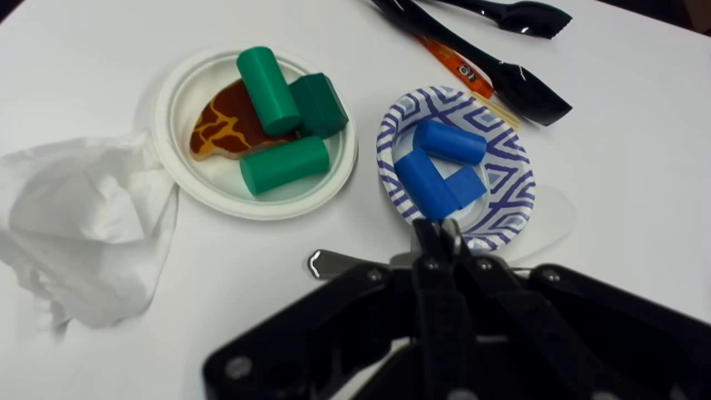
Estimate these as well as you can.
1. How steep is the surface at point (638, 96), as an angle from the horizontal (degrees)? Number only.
0
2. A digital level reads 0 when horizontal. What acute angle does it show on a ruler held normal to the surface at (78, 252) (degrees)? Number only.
32
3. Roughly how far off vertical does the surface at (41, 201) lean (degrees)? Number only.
17
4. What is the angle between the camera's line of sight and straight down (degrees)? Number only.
30
